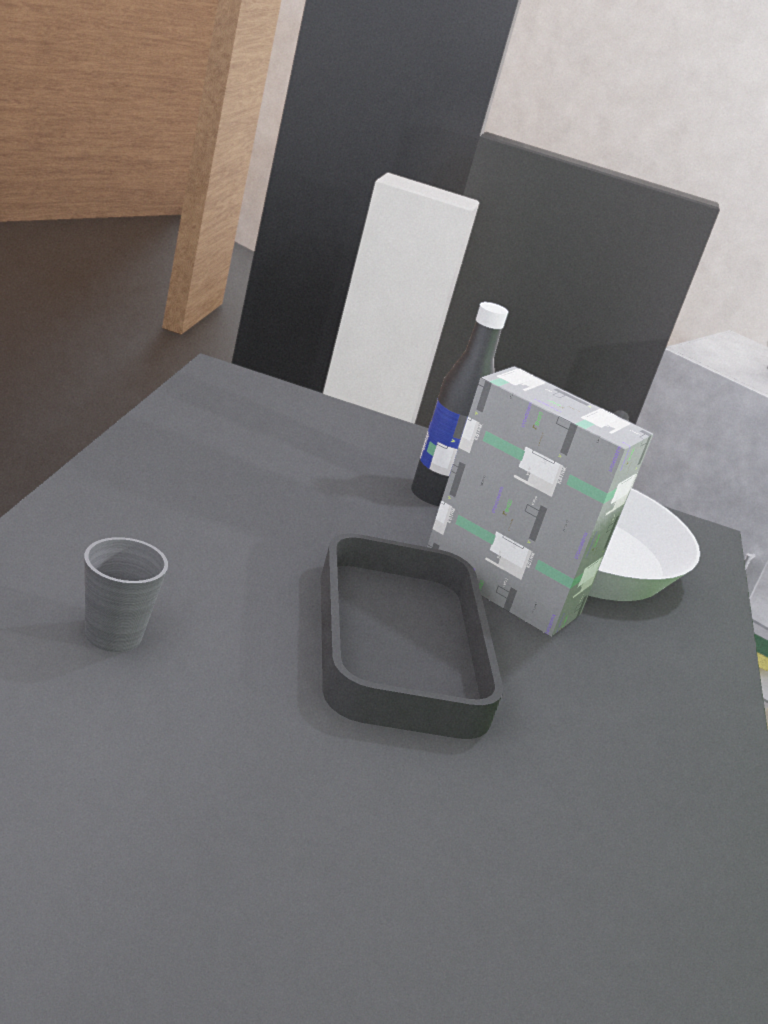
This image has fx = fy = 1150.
Input: Between the bottle at <457, 405> and the box at <537, 495>, how far is it in centimetres? Answer in JSON.
Output: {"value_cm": 20.0}
Input: camera to the tray at <406, 638> distance pls
I need it in centimetres. Answer in JSON.
Output: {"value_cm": 105.2}
Input: the bottle at <457, 405> vs the cup at <117, 599>, which is further away
Answer in JSON.
Output: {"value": "bottle"}
Input: How much further from the lens than the spot at pixel <530, 418> is the spot at pixel <480, 357> in centimetres? Answer in JSON.
Output: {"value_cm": 16.4}
Input: What depth would a depth sensor at the camera report for the box at <537, 495> in centimetres? Answer in JSON.
Output: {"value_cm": 109.0}
